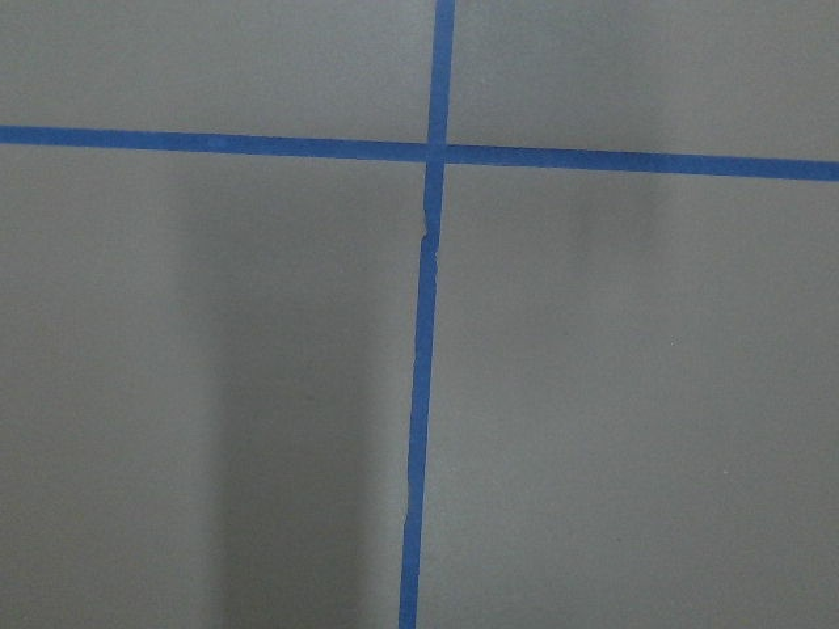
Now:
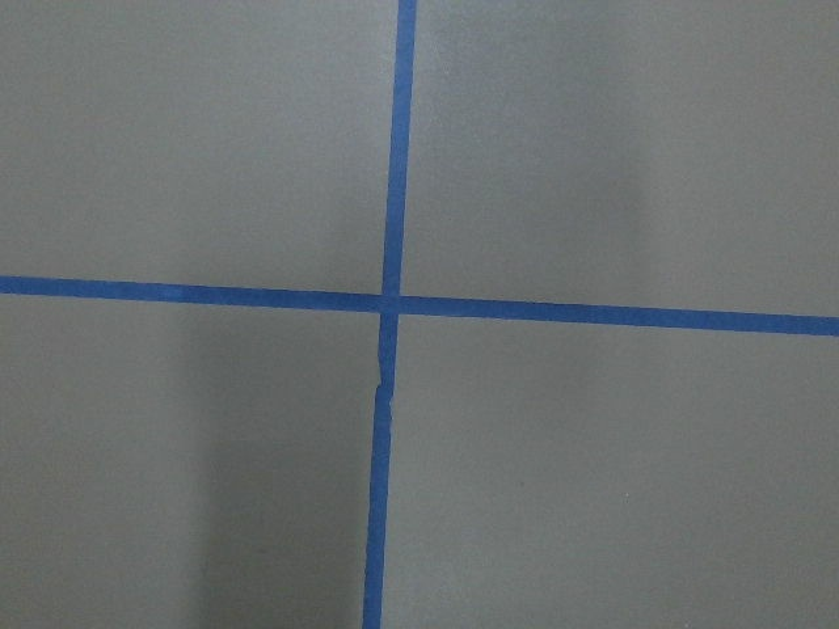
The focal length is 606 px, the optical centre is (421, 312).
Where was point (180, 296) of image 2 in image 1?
[223, 146]
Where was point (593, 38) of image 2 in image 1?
out of view
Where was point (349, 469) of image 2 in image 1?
[394, 320]
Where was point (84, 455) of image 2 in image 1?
[134, 306]
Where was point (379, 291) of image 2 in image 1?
[425, 140]
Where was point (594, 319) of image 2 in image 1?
[646, 167]
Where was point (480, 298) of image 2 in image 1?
[528, 146]
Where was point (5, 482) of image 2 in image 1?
[59, 333]
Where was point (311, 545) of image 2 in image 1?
[358, 394]
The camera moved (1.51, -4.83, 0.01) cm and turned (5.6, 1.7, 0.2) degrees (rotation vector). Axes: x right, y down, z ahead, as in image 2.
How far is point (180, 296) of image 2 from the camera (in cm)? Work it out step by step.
Match in image 1: (223, 146)
Lens distortion: small
Without the rotation = (223, 146) rotated by (-5.6, -1.7, -0.2) degrees = (207, 208)
Shift in y = 208 - 296 = -88 px
Pixels from centre = 208 - 312 = -104 px
Depth = (focal length × move down - pixels from centre × move ahead) / shift = (606 × (-4.83) - (-104) × 0.01) / (-88) = (-2926.98 - (-1.04)) / (-88) = -2925.94 / (-88) = 33.2 cm
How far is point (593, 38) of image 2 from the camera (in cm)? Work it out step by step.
Match in image 1: out of view, so can't triangulate
Depth ≈ 32.8 cm
